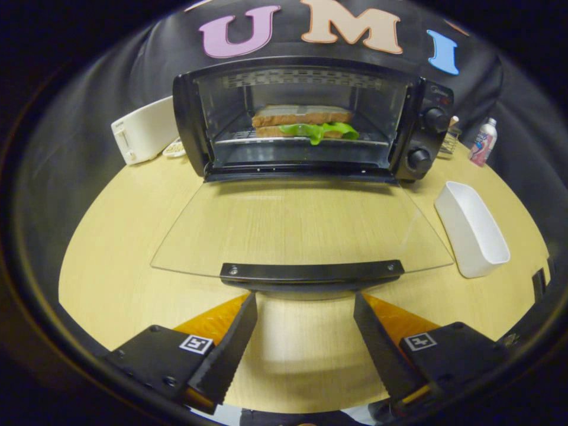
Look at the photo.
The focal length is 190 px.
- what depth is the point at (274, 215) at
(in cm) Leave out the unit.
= 22.9
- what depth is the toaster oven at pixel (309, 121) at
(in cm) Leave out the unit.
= 19.7
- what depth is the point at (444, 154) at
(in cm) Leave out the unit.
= 33.5
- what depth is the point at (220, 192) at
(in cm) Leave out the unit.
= 26.6
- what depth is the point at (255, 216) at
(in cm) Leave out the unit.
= 22.9
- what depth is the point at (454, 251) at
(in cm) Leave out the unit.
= 16.8
